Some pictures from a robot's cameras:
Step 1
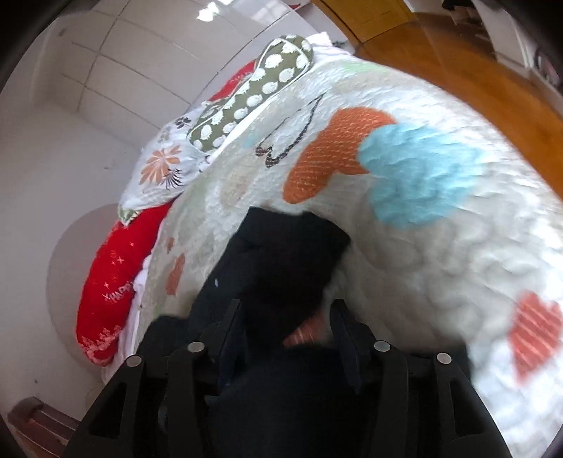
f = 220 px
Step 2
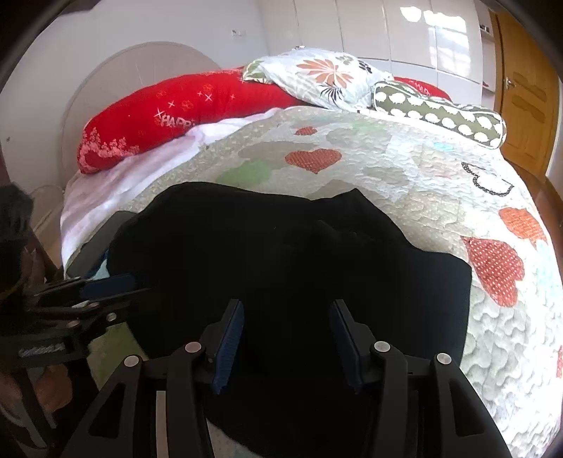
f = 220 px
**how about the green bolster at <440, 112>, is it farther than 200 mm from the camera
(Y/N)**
Y.

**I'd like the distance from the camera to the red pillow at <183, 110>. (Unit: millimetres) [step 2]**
That's 553 mm.

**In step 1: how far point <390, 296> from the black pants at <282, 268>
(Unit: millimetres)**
Somewhere around 72 mm.

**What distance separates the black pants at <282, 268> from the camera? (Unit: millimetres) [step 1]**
The camera is 145 mm from the black pants at <282, 268>.

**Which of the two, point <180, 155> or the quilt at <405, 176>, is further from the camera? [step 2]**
Looks like point <180, 155>.

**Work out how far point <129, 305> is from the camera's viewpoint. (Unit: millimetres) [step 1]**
Maybe 741 mm.

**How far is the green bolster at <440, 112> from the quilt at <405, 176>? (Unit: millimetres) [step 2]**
Straight line: 365 mm.

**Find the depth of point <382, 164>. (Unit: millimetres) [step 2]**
Roughly 293 mm.

